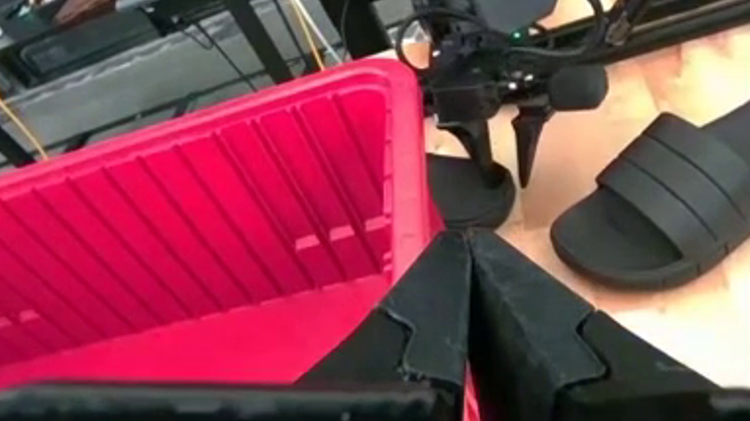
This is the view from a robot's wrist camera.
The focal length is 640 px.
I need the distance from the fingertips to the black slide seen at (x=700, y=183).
15.7 in
